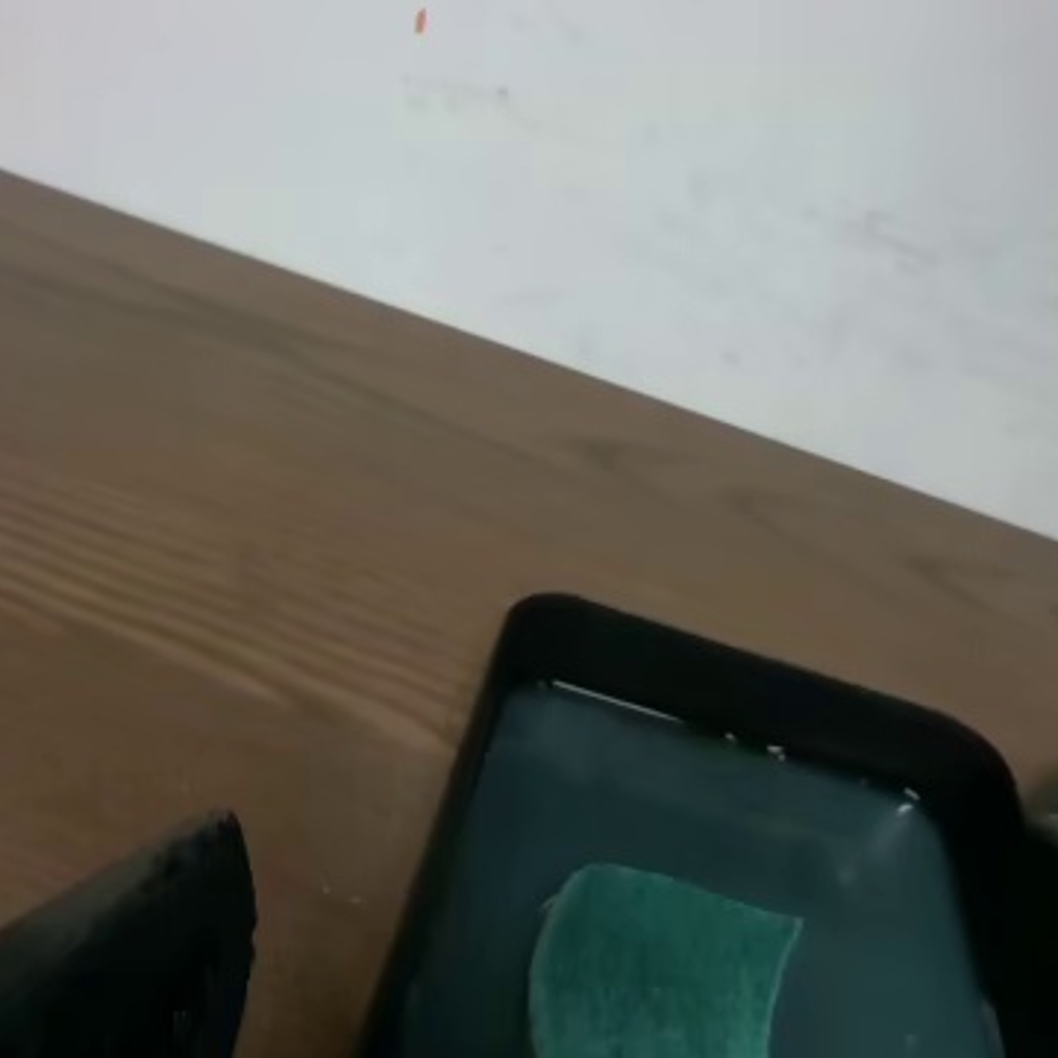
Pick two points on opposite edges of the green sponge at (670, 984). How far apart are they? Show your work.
Real span: about 6.3 cm
Edge pixels: (535, 949), (771, 1011)
Span in the image = sqrt((771 - 535)^2 + (1011 - 949)^2) = 244 px
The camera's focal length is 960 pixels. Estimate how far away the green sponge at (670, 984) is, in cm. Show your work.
Distance = focal length * real span / span in the image = 960 * 6.3 / 244 = 24.8 cm
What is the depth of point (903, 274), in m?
0.56
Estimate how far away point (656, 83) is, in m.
0.53
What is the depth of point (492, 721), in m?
0.33
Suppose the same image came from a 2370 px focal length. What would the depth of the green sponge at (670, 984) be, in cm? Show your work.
Distance = focal length * real span / span in the image = 2370 * 6.3 / 244 = 61.2 cm
